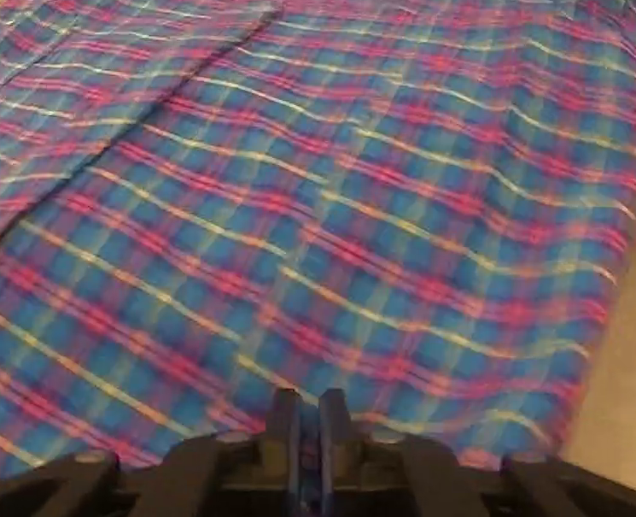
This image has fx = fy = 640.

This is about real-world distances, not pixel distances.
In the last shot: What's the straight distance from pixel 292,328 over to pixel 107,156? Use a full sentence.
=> The distance separating pixel 292,328 and pixel 107,156 is roughly 0.109 meters.
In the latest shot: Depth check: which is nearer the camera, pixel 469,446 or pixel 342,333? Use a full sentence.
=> Measured from the camera, the closer of pixel 469,446 and pixel 342,333 is pixel 469,446.
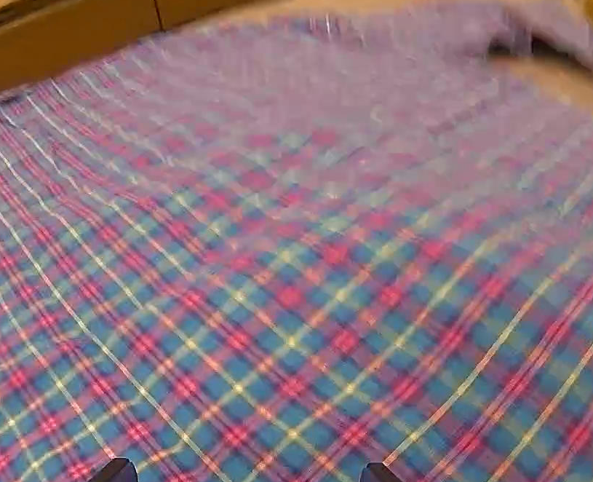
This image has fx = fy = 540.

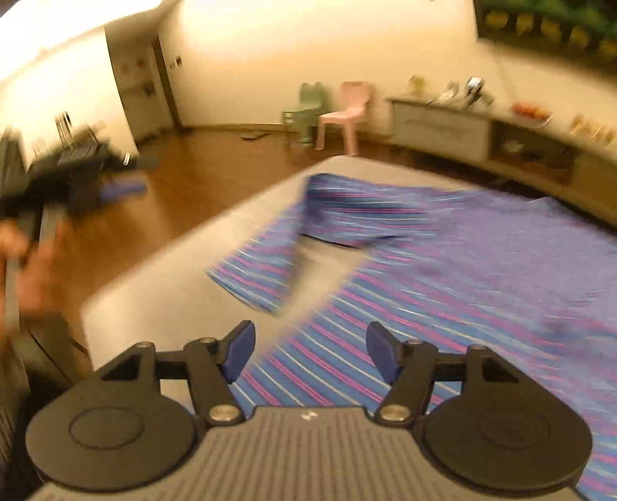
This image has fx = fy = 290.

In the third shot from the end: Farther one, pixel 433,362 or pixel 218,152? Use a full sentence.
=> From the camera's viewpoint, the farther of pixel 433,362 and pixel 218,152 is pixel 218,152.
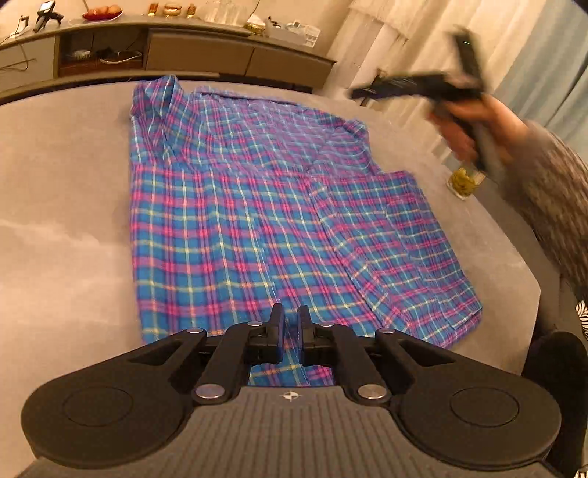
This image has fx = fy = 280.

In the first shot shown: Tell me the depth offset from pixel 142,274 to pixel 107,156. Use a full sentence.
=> Subtracting the depth of pixel 142,274 from that of pixel 107,156 gives 0.037 meters.
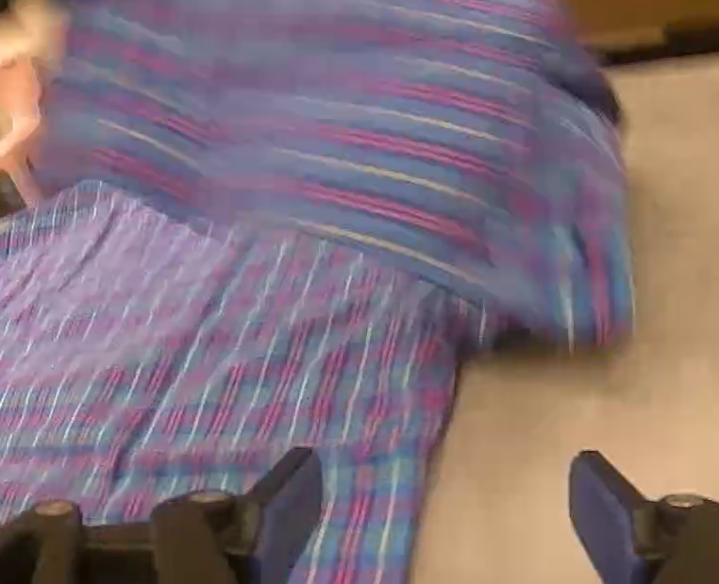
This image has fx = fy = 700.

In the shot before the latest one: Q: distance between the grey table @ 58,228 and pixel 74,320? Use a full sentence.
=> From the grey table @ 58,228 to pixel 74,320 it is 0.085 meters.
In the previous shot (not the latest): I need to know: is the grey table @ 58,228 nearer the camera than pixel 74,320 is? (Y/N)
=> N.
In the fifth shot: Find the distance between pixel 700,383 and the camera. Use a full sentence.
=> The camera sees pixel 700,383 at a depth of 0.235 meters.
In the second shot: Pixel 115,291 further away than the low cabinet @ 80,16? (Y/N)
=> N.
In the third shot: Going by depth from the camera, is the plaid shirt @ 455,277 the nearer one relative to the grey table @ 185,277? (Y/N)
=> Y.
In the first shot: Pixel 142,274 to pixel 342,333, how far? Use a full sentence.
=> A straight line from pixel 142,274 to pixel 342,333 would be 0.066 meters long.
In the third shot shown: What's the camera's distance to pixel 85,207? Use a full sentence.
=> In camera coordinates, pixel 85,207 has a depth of 0.212 meters.
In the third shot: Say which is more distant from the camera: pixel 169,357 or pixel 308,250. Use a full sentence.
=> Given pixel 169,357 and pixel 308,250, the farther one from the lens is pixel 308,250.
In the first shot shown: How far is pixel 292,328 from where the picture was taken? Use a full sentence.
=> The distance from the camera to pixel 292,328 is 0.165 meters.
